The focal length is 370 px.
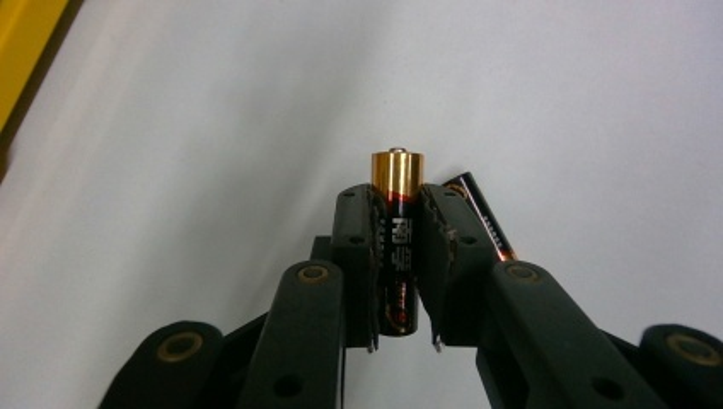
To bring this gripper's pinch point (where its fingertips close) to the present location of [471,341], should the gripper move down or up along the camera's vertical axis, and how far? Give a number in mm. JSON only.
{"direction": "down", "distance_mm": 22}

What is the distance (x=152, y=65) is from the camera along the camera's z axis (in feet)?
0.552

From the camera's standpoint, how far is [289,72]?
6.47 inches

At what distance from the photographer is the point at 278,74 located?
165mm

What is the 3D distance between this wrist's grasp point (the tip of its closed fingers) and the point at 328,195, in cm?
5.2

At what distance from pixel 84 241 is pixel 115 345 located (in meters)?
0.048

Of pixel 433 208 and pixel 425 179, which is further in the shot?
pixel 425 179

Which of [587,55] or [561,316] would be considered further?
[587,55]

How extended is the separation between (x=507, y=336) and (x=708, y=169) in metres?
0.152

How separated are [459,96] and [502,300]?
115 mm

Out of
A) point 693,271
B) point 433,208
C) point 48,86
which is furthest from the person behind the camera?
point 48,86

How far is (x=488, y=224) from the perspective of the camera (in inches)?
5.54

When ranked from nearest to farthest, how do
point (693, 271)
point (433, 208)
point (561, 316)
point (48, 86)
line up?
point (561, 316)
point (433, 208)
point (693, 271)
point (48, 86)

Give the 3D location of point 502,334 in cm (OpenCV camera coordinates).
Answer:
(2.6, 2.4, 6.8)

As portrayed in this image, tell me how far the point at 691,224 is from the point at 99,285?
25.1cm

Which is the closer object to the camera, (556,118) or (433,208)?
(433,208)

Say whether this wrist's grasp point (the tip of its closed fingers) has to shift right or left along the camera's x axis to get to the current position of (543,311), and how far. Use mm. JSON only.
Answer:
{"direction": "right", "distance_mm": 21}

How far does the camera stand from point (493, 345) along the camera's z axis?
71 mm

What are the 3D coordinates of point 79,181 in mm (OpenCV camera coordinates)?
(-127, -11, 165)

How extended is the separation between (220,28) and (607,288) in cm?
20.1

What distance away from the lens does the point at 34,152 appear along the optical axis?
16.7 centimetres

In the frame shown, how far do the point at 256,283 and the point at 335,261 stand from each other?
94 millimetres

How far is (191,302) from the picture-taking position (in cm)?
15.8

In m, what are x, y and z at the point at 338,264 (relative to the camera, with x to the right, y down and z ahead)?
(-0.005, 0.012, 0.075)

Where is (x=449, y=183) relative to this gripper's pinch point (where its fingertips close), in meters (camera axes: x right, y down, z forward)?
(0.025, -0.016, 0.033)

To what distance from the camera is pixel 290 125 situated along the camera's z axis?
0.533 feet

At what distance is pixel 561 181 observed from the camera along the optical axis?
0.504ft
